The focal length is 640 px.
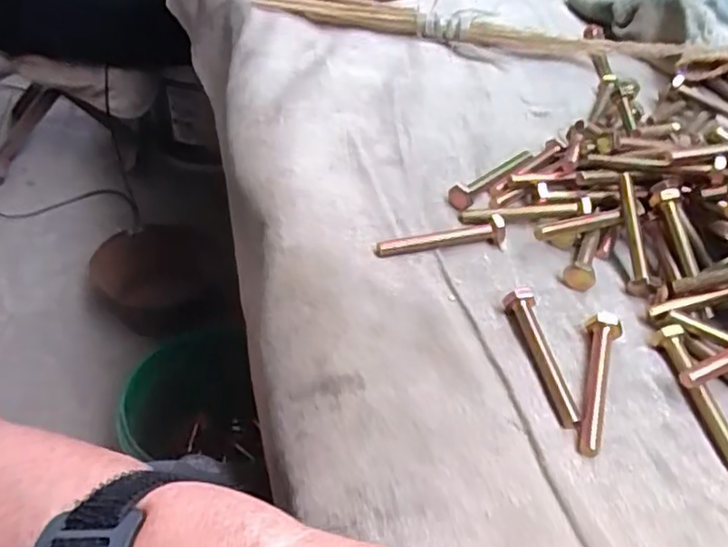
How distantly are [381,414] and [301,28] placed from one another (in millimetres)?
334

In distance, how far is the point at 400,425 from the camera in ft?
0.80

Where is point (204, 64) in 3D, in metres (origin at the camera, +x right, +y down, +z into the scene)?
(-0.140, -0.182, 0.561)

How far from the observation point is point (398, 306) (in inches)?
11.33

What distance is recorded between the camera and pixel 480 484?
0.751 ft

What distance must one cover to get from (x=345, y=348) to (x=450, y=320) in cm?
5.0

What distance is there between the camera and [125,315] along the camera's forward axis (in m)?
0.86

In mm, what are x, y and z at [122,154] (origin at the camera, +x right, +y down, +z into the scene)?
(-474, -234, 1260)

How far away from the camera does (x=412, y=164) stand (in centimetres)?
37.1

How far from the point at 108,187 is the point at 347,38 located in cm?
82.9

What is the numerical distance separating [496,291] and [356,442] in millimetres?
106

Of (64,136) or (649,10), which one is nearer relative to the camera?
(649,10)

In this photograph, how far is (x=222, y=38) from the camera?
527mm

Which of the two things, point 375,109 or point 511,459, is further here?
point 375,109

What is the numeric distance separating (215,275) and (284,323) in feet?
2.13

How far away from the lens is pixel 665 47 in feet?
1.46

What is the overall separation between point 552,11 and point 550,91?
12.5cm

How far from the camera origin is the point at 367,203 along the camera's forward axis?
1.126ft

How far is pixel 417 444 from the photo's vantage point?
0.787ft

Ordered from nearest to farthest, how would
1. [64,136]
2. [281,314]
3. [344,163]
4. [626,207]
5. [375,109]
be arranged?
[281,314] < [626,207] < [344,163] < [375,109] < [64,136]

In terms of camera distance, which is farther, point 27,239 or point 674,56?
point 27,239

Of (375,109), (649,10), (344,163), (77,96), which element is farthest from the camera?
(77,96)

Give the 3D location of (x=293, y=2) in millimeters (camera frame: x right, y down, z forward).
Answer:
(-53, -207, 489)
